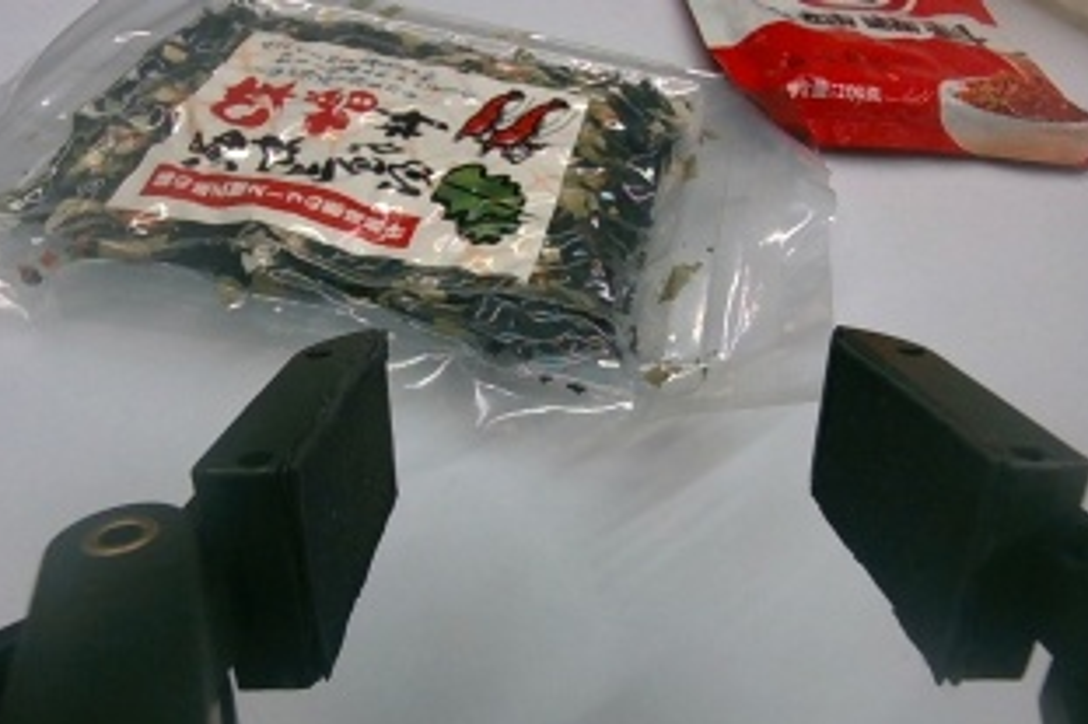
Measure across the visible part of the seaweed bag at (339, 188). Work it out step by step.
Real size: about 24.9 cm
Endpoints: (11, 113), (826, 300)
Size in pixels = sqrt((826 - 11)^2 + (300 - 113)^2) = 836 px
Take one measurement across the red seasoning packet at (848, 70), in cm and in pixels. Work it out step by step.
Real size: about 13.0 cm
Endpoints: (718, 61), (1056, 86)
Size in pixels = sqrt((1056 - 718)^2 + (86 - 61)^2) = 339 px
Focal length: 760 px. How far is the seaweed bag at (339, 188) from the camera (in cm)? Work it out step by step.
Depth = focal length * real size / size in pixels = 760 * 24.9 / 836 = 22.6 cm
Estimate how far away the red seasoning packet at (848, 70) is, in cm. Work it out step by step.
Depth = focal length * real size / size in pixels = 760 * 13.0 / 339 = 29.1 cm
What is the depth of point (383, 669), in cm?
15.2
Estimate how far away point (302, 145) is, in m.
0.225
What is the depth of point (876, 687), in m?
0.160
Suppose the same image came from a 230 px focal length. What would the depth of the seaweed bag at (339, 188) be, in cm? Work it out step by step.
Depth = focal length * real size / size in pixels = 230 * 24.9 / 836 = 6.9 cm
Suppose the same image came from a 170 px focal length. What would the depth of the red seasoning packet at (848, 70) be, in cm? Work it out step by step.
Depth = focal length * real size / size in pixels = 170 * 13.0 / 339 = 6.5 cm
